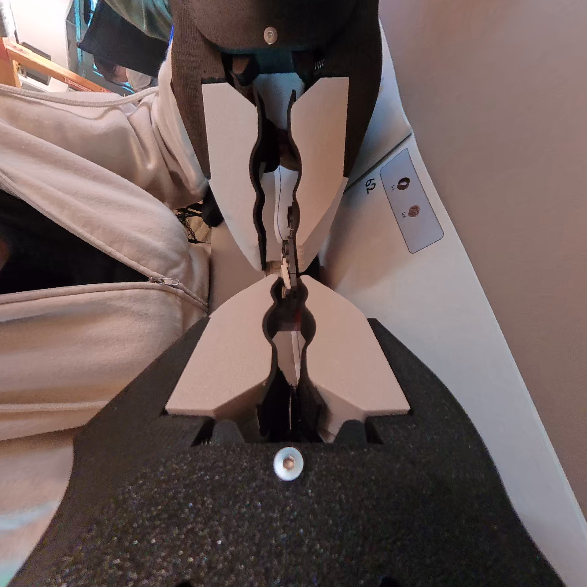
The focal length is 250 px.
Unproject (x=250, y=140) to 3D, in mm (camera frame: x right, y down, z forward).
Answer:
(-21, -74, 120)

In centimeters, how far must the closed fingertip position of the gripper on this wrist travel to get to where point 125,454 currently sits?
10.6

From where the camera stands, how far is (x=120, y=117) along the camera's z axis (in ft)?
0.955

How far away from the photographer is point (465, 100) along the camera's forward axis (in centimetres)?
11.2

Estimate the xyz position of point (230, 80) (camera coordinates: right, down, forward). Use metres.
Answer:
(-0.030, -0.101, 0.117)

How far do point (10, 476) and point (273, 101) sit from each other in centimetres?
33.0

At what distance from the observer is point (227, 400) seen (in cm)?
6.5

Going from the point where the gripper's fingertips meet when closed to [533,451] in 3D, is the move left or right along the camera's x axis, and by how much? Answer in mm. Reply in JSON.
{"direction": "right", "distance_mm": 80}

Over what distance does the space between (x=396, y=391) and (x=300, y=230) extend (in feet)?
0.298

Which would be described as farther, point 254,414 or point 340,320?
point 340,320

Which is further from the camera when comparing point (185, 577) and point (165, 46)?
point (165, 46)

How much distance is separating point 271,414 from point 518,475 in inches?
5.26

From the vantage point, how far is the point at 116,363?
23.9 centimetres

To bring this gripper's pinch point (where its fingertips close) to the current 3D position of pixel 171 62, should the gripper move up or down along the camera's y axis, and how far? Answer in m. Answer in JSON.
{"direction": "up", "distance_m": 0.098}

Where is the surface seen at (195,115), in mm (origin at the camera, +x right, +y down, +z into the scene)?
(-47, -85, 118)

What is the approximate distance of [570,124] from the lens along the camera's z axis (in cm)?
8.4

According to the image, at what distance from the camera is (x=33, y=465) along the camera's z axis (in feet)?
0.657

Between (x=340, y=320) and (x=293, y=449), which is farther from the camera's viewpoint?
(x=340, y=320)

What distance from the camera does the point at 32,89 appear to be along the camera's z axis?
3.859 m

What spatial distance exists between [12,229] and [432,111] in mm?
350

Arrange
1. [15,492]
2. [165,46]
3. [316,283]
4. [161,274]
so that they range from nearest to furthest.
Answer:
[316,283], [15,492], [161,274], [165,46]

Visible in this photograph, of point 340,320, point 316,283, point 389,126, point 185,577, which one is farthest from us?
point 389,126

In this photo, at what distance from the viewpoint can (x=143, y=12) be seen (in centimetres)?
59.8

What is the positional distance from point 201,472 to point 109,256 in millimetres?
289

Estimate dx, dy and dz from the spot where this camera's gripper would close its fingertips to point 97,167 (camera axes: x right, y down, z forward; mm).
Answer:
(-222, -136, 138)

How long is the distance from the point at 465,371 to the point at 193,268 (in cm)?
35.3

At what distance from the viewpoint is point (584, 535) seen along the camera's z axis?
0.229 ft
